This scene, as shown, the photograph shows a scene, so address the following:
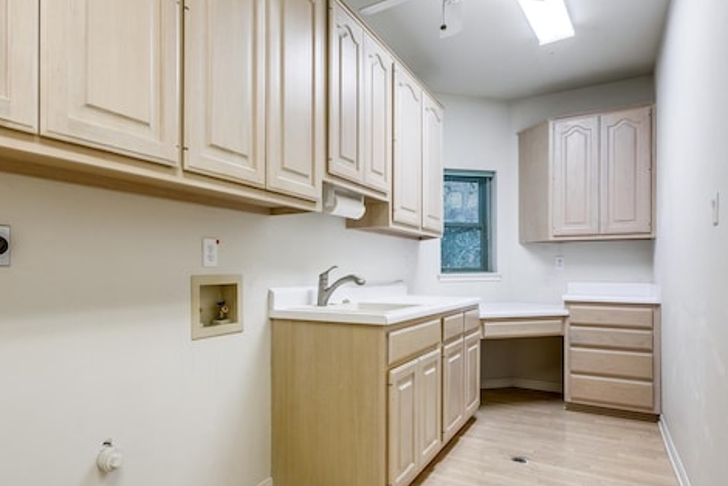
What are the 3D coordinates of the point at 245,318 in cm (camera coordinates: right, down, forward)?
(-58, 37, 210)

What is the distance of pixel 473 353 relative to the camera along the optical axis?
3293 mm

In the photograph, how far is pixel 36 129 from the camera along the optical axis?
1020 mm

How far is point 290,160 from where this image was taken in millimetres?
1904

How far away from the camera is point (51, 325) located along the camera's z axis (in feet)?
4.38

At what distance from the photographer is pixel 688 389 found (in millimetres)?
2294

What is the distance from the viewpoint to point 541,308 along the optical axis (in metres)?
4.03

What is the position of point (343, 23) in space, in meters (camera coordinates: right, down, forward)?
(-0.11, -1.12, 2.31)

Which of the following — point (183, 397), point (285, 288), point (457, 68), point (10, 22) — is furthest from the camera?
point (457, 68)

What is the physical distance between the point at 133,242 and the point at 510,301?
3.82 meters

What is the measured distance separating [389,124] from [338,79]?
0.67 meters

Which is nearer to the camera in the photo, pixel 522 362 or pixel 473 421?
pixel 473 421

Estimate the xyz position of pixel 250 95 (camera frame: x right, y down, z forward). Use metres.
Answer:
(-0.44, -0.56, 1.69)

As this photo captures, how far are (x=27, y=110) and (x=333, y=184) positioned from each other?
1410 millimetres

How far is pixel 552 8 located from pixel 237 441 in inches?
127

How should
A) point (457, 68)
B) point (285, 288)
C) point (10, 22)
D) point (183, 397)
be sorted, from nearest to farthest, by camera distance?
point (10, 22), point (183, 397), point (285, 288), point (457, 68)

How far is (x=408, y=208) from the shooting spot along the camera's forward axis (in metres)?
3.13

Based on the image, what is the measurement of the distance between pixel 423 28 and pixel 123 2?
2.41 meters

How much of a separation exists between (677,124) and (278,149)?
7.74 ft

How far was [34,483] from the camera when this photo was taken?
1264mm

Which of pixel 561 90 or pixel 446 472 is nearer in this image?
pixel 446 472

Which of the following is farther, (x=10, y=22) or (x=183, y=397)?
(x=183, y=397)

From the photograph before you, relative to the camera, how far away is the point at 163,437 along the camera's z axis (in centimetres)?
167
